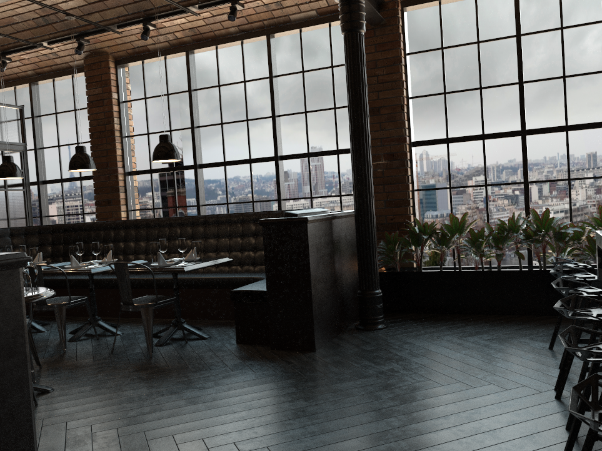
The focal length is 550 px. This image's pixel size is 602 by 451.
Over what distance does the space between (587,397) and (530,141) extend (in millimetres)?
4126

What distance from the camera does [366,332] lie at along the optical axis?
5.28 meters

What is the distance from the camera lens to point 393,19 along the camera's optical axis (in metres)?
6.25

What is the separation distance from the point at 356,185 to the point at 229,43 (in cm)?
311

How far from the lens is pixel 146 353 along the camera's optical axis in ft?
16.6

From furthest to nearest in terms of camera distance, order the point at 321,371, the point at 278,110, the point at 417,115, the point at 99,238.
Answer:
the point at 99,238 > the point at 278,110 > the point at 417,115 > the point at 321,371

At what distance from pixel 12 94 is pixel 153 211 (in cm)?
330

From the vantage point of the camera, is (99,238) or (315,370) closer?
(315,370)

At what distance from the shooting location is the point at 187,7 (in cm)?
603

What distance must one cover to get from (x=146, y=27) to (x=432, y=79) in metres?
3.33

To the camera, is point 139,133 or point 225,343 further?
point 139,133

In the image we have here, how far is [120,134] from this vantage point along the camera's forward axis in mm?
8017

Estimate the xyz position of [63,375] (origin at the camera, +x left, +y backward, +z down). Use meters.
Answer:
(1.94, -4.53, 1.22)

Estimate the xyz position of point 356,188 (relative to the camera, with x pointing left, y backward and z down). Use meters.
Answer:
(-0.54, -5.38, -0.36)

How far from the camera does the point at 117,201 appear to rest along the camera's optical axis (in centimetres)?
797

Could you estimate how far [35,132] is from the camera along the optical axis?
869 centimetres

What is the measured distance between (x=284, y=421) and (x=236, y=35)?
5.40 meters

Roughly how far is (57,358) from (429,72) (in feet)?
16.1

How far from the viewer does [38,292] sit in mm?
4002

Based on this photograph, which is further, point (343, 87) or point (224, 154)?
point (224, 154)

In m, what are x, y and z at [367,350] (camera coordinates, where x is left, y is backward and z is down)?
(-0.56, -4.67, 1.05)

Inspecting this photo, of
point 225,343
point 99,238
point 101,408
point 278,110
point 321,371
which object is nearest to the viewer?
point 101,408

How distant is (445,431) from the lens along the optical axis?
296cm
